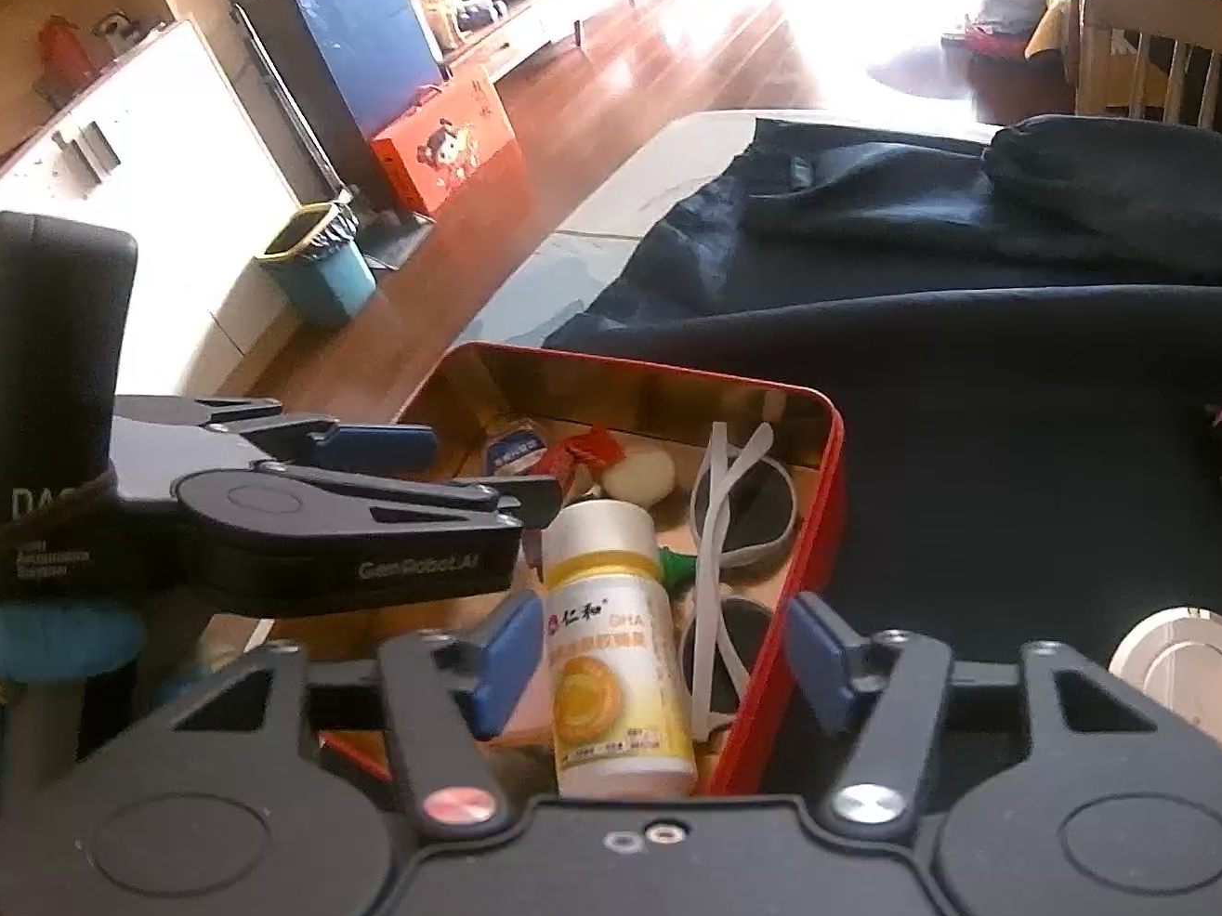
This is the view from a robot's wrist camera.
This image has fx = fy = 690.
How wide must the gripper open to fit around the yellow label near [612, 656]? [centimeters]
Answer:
4.3cm
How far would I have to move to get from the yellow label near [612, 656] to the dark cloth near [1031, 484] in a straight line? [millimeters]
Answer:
191mm
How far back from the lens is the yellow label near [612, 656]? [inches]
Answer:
8.5in
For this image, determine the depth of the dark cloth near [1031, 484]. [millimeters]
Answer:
272mm
